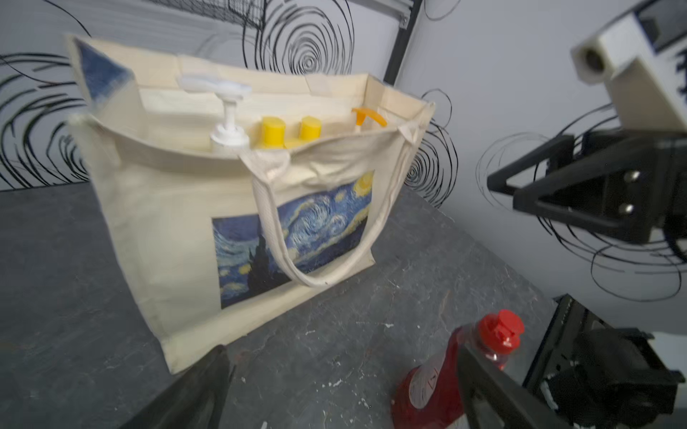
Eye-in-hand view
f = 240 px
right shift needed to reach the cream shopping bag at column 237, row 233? No.
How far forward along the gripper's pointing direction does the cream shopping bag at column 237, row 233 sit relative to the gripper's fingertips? 128 millimeters.
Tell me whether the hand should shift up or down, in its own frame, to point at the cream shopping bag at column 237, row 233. Down.
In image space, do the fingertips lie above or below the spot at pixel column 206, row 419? Above.
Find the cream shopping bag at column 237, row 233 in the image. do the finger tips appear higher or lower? Lower.
